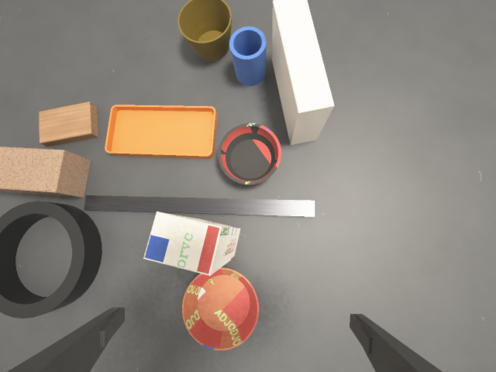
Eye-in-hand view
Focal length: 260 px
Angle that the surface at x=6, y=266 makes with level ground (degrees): 90°
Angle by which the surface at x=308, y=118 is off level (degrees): 90°
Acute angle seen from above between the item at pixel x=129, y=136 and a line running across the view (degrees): 3°
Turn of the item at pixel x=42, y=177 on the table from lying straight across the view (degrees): 4°
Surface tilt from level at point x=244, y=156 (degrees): 0°
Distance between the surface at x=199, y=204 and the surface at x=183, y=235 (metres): 0.10 m
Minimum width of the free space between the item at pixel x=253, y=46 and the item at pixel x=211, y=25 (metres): 0.01 m
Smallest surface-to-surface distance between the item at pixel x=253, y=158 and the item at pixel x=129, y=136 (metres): 0.01 m
